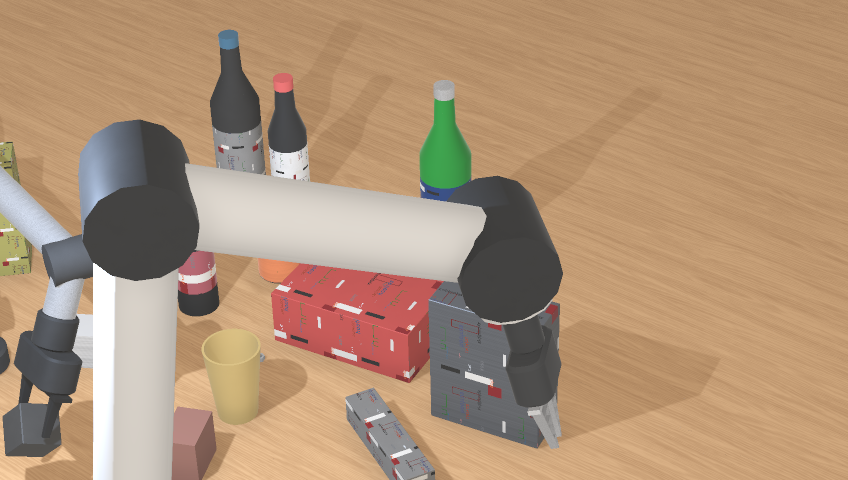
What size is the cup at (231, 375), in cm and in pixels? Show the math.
Physical size: about 12.8 cm
Endpoints: (231, 329), (231, 424)
Apparent size = 424 - 329 = 95 px
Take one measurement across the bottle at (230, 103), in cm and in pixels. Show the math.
Physical size: about 7.6 cm
Endpoints: (210, 105), (259, 101)
Apparent size = sqrt((259 - 210)^2 + (105 - 101)^2) = 49 px
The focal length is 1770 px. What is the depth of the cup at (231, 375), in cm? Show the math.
Depth = focal length * physical size / apparent size = 1770 * 12.8 / 95 = 238.5 cm
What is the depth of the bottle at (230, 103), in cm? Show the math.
Depth = focal length * physical size / apparent size = 1770 * 7.6 / 49 = 274.5 cm
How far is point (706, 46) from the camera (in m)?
3.208
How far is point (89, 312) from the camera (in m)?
2.602
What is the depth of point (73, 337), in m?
2.167
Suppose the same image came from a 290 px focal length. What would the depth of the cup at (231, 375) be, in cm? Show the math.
Depth = focal length * physical size / apparent size = 290 * 12.8 / 95 = 39.1 cm
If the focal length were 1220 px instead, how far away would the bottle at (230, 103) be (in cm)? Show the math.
Depth = focal length * physical size / apparent size = 1220 * 7.6 / 49 = 189.2 cm
